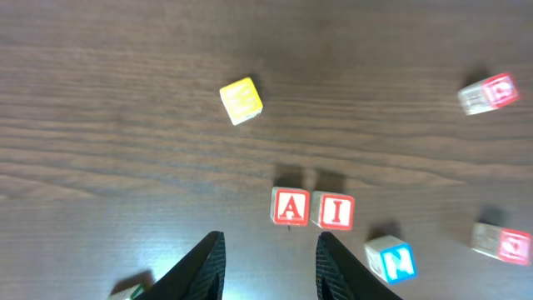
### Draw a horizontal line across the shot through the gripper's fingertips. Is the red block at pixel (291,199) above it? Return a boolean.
True

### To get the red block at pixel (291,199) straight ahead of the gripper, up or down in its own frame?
down

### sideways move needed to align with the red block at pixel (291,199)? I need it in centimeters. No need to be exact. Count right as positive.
2

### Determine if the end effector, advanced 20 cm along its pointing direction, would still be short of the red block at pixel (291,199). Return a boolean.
False

